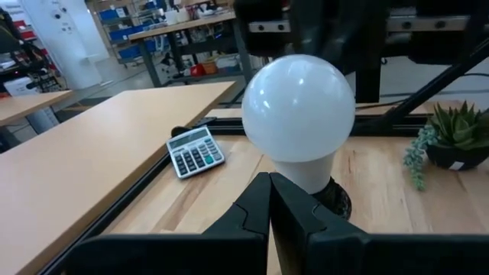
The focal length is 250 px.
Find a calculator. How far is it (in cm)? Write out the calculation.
Position in the image: (195, 153)
Edge pixels: (172, 160), (215, 143)
Size in the image = √((215 − 172)² + (160 − 143)²) = 46 px
Real size ≈ 11.8 cm
Distance from the camera = focal length × real size / size in the image = 250 × 11.8 / 46 = 64.1 cm
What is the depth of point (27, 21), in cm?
434.1
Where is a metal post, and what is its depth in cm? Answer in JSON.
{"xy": [147, 56], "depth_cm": 289.9}
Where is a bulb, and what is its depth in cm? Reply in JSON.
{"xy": [299, 98], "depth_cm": 12.8}
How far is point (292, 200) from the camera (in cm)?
7.7
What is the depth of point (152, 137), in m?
0.810
